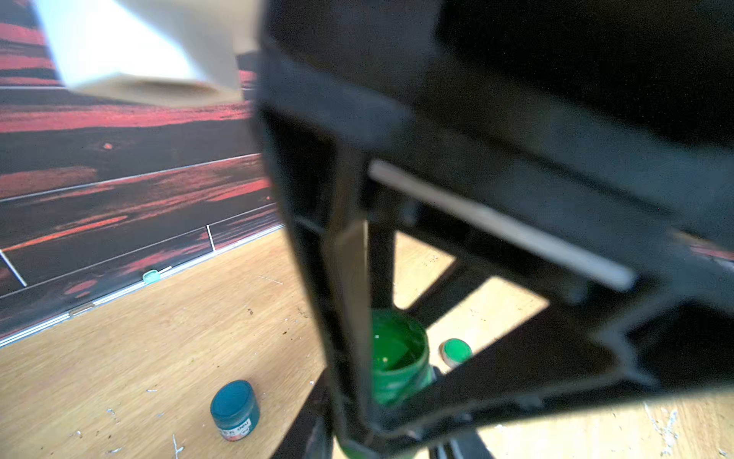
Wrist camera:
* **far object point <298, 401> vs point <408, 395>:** point <298, 401>
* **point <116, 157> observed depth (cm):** 36.0
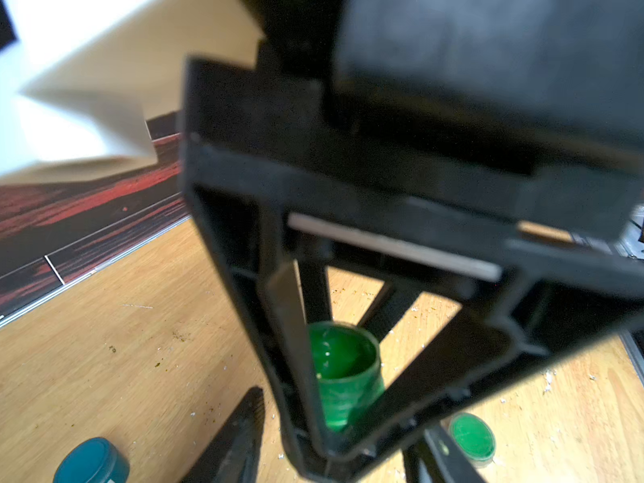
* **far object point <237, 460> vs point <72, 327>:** point <72, 327>
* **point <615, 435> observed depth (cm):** 21.1
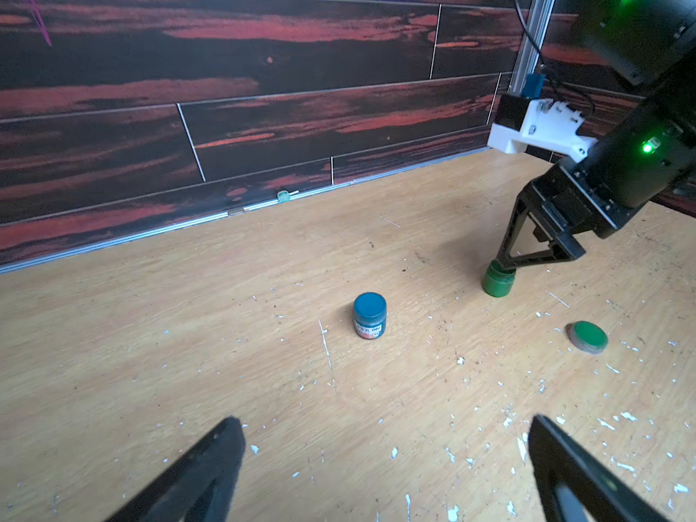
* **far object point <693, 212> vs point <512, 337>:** point <693, 212>
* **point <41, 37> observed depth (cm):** 34.8
